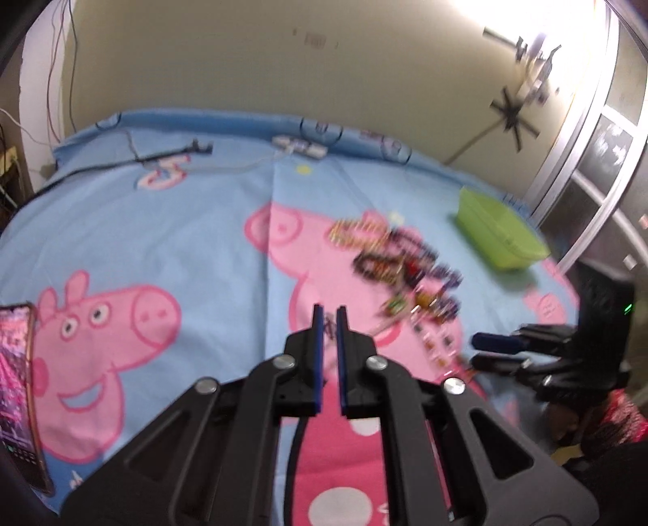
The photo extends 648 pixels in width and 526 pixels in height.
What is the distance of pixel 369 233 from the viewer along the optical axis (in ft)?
0.945

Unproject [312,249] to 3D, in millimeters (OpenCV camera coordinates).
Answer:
(-15, -8, 242)

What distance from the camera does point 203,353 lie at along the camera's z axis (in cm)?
14.1

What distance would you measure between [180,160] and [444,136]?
52.2 cm

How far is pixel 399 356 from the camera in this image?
0.183 m

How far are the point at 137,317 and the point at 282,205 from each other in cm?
19.2

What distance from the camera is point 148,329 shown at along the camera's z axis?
5.36 inches

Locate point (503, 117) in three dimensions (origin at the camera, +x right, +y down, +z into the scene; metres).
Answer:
(0.430, -0.343, 0.427)

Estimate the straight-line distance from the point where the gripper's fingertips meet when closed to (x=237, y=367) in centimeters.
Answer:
6.9

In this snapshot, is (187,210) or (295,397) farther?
(187,210)

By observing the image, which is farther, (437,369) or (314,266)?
(314,266)

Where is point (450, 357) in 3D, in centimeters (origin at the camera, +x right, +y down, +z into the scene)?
(11.0, 9.0, 19.2)

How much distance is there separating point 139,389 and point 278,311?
0.119 m

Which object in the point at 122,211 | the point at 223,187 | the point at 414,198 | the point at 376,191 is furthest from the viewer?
the point at 414,198

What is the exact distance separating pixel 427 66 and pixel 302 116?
0.269 metres

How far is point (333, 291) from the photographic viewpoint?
0.214 meters

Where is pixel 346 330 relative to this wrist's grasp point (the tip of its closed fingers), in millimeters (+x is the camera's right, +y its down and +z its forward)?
(8, -6, -34)

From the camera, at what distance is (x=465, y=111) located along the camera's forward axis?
1.390ft

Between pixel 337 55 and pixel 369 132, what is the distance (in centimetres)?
17.1

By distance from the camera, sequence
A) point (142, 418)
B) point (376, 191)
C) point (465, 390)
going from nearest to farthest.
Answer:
point (465, 390) → point (142, 418) → point (376, 191)

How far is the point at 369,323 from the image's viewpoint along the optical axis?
19.9 cm

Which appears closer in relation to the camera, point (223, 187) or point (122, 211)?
point (122, 211)

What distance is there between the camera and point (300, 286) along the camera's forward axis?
207 mm

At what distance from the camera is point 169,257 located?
0.184 meters

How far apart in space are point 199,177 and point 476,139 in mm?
583

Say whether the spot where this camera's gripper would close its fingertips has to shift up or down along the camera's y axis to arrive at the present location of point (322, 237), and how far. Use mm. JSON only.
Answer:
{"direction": "up", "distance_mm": 55}

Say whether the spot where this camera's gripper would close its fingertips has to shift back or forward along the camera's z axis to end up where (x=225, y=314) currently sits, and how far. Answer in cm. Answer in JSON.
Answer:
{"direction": "forward", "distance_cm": 3.6}
